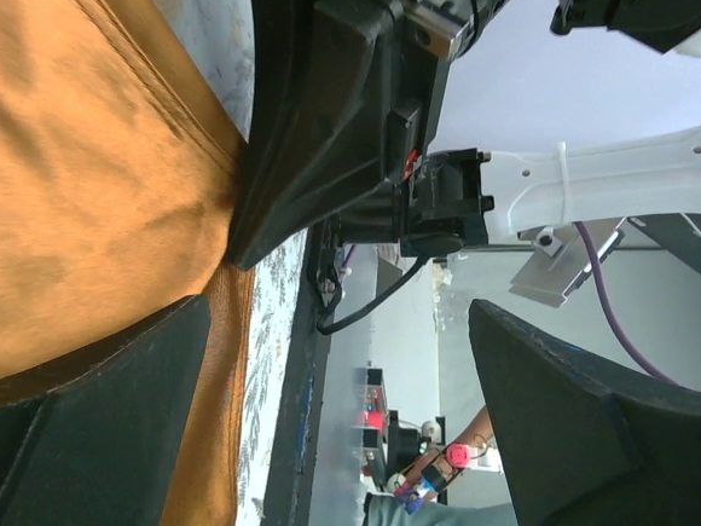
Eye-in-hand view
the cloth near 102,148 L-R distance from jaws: 0.062 m to the left
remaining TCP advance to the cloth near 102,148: 0.019 m
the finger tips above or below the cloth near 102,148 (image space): below
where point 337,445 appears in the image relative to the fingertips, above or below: below
